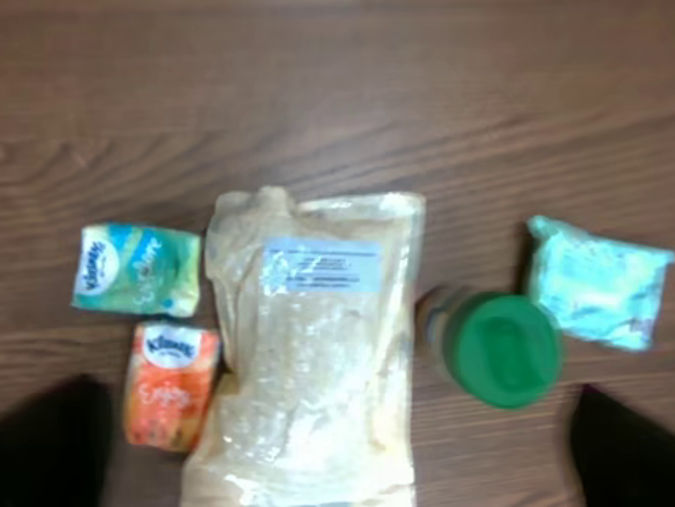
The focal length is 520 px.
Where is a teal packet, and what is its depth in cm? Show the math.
Position in the image: (596, 279)
Endpoints: (576, 337), (602, 239)
Size in pixels = sqrt((602 - 576)^2 + (337 - 239)^2) = 101 px
Actual size: about 7.4 cm
Distance = focal length * actual size / size in pixels = 520 * 7.4 / 101 = 38.1 cm
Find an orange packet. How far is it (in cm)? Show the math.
Position in the image: (173, 355)
Endpoints: (158, 447), (179, 326)
Size in pixels = sqrt((179 - 158)^2 + (447 - 326)^2) = 123 px
Actual size: about 7.6 cm
Distance = focal length * actual size / size in pixels = 520 * 7.6 / 123 = 32.1 cm
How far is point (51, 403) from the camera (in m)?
0.078
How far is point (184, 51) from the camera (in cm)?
35.5
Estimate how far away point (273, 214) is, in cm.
33.0
